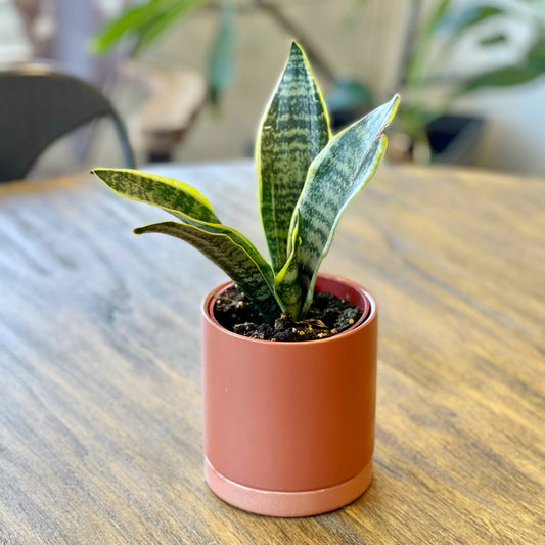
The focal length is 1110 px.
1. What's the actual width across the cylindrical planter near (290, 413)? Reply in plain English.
The true width of the cylindrical planter near (290, 413) is 11.7 centimeters.
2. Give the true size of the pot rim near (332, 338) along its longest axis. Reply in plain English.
Tip to tip, the pot rim near (332, 338) measures about 11.5 centimeters.
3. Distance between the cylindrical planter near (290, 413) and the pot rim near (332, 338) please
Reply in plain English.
The pot rim near (332, 338) lies at a distance from the cylindrical planter near (290, 413) of about 5.7 centimeters.
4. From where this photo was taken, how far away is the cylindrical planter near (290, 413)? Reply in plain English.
Measured from the camera, the cylindrical planter near (290, 413) is 72.2 centimeters away.
